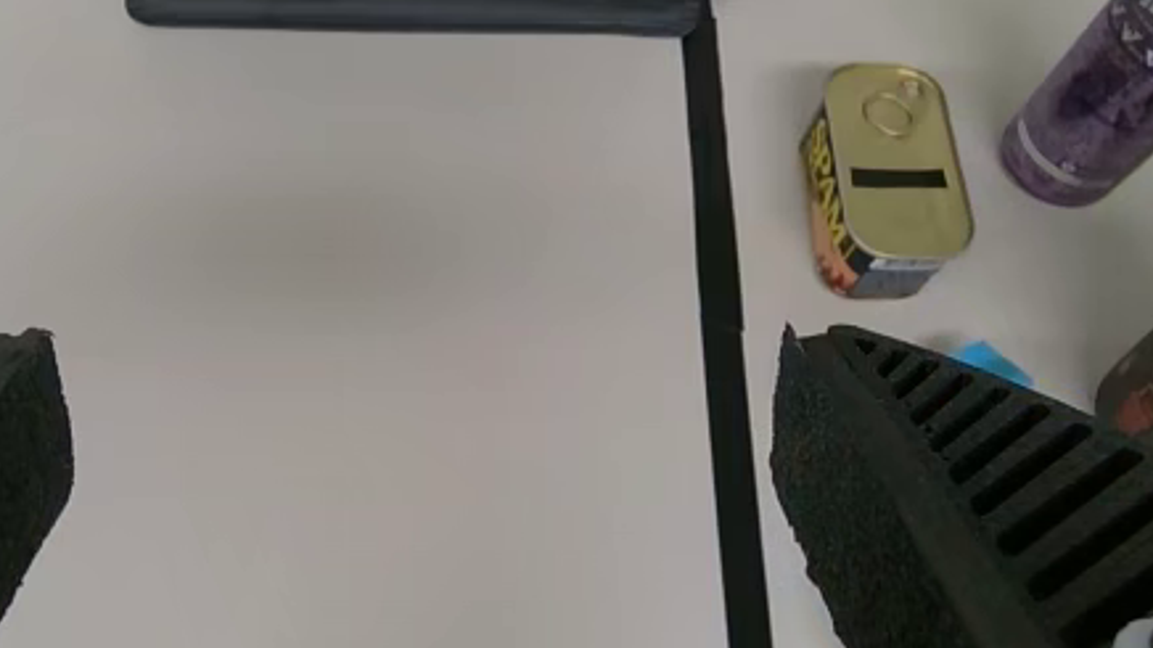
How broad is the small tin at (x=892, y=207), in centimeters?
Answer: 6
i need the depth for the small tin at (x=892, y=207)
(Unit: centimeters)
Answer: 45
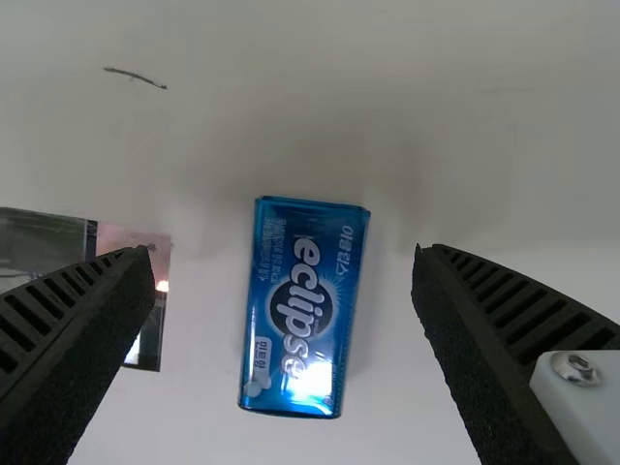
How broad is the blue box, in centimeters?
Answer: 4
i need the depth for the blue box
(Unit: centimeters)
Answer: 13
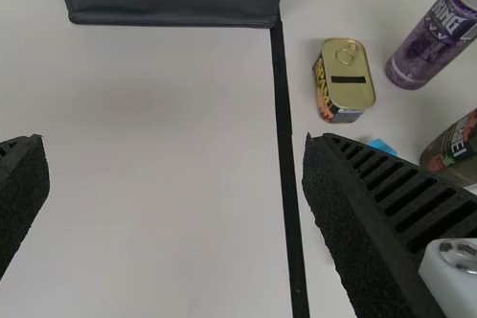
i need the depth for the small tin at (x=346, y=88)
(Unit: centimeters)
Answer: 45
